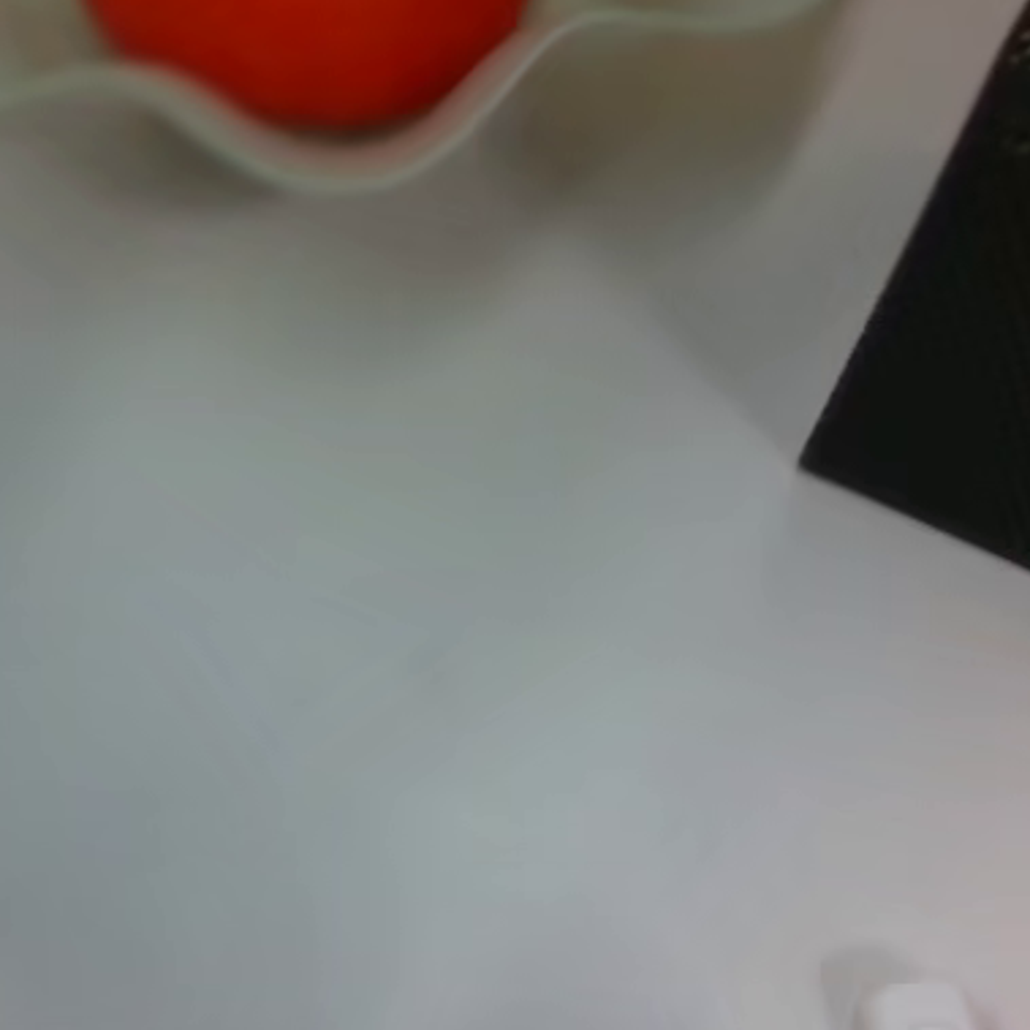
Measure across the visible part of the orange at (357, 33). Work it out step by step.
Actual size: about 6.9 cm
Edges: (107, 33), (509, 33)
Apparent size = 509 - 107 = 402 px
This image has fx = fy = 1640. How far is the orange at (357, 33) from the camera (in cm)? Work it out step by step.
Depth = focal length * actual size / apparent size = 1640 * 6.9 / 402 = 28.1 cm
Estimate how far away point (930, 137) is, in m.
0.30
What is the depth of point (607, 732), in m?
0.27
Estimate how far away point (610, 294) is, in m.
0.29
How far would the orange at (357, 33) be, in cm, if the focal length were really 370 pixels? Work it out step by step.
Depth = focal length * actual size / apparent size = 370 * 6.9 / 402 = 6.4 cm
